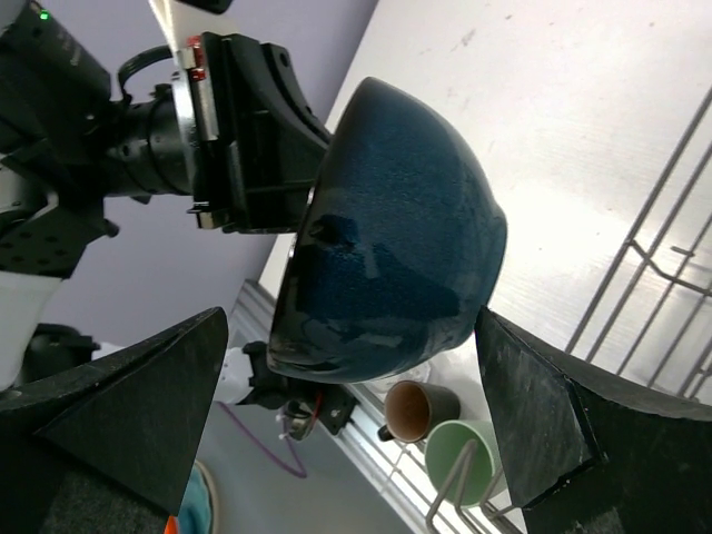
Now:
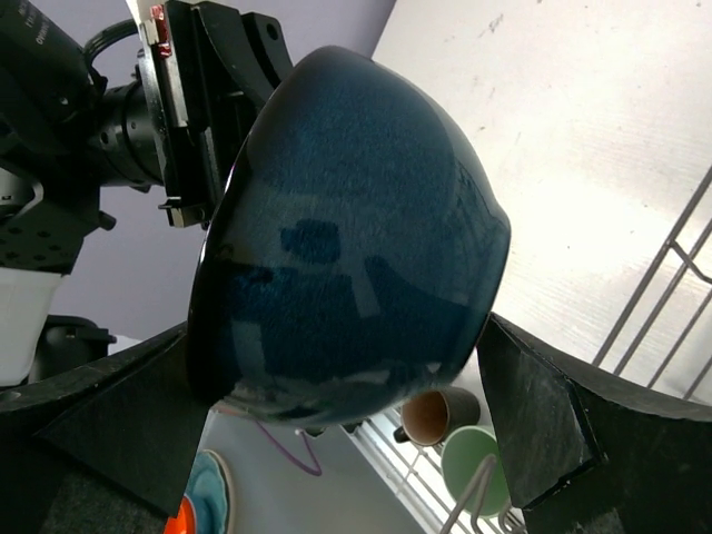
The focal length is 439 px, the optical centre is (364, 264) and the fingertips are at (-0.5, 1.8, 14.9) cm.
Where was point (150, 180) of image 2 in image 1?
[166, 189]
